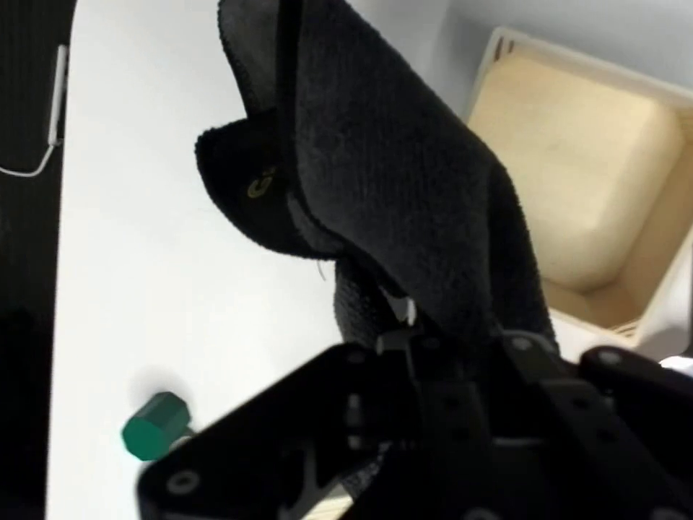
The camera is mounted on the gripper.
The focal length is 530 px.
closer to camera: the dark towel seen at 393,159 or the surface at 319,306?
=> The dark towel seen at 393,159.
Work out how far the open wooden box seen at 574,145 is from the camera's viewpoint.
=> 32.2 cm.
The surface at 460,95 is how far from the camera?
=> 32.8 cm.
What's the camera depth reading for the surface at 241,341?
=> 41.1 cm.
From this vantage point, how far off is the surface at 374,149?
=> 15.3 cm.
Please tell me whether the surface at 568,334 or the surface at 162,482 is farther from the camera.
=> The surface at 568,334.
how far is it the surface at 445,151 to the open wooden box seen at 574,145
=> 20.3 cm.
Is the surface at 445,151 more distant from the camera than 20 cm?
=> No.
